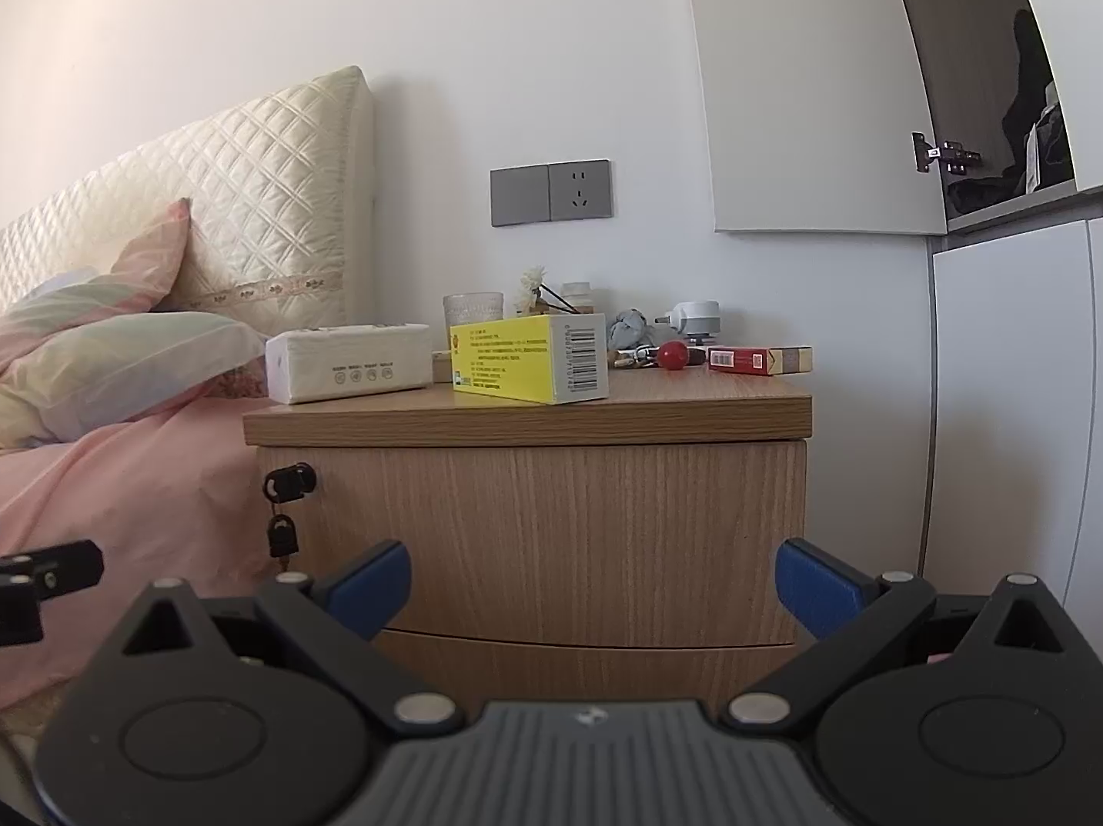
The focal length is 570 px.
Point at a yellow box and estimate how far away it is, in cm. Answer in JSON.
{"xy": [508, 359], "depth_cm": 36.3}
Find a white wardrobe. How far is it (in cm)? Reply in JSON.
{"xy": [1047, 409], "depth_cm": 44.9}
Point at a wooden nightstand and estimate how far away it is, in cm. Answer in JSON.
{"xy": [600, 540], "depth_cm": 34.8}
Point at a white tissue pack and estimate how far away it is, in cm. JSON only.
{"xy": [350, 363], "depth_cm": 43.2}
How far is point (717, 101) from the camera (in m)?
0.689
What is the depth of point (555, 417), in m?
0.330
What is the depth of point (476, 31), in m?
0.727
